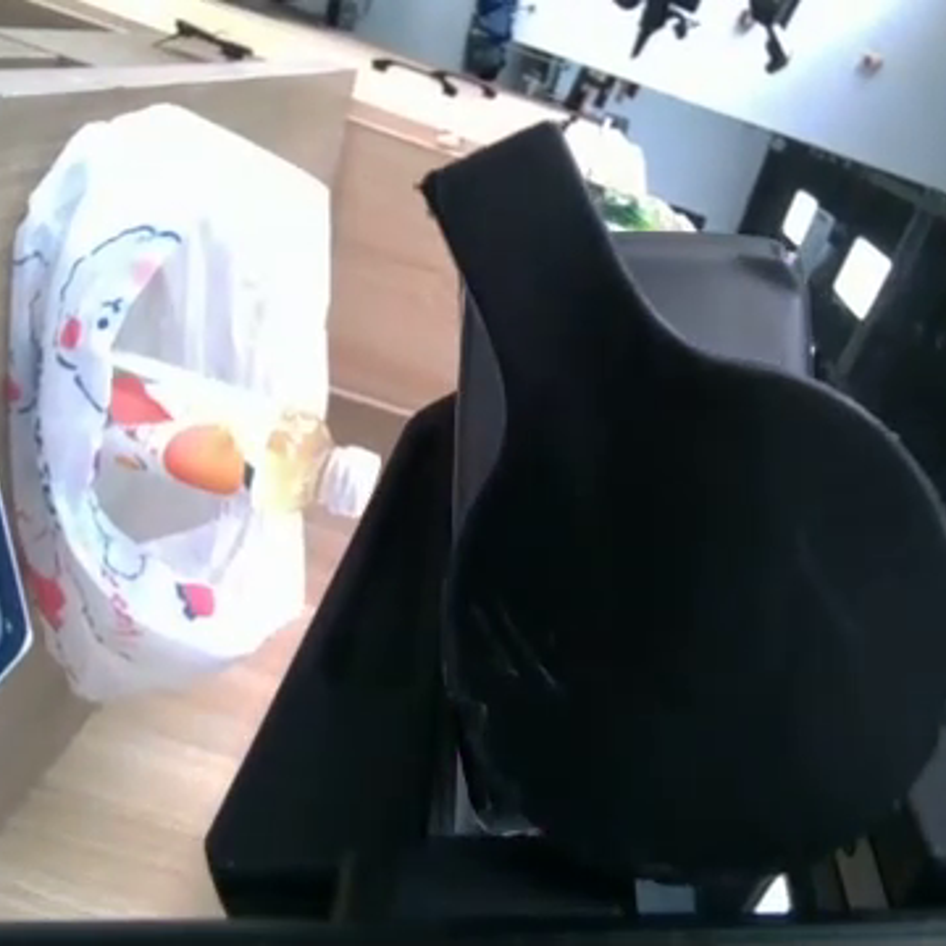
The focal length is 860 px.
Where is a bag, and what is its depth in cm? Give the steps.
Pixel: (169, 303)
Endpoints: (126, 117), (228, 662)
Size in pixels = sqrt((228 - 126)**2 + (662 - 117)**2) = 554 px
Actual size ~ 31.5 cm
Depth = focal length * actual size / size in pixels = 860 * 31.5 / 554 = 48.9 cm
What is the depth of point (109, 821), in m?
0.611
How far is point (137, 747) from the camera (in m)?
0.671
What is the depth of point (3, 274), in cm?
39.4
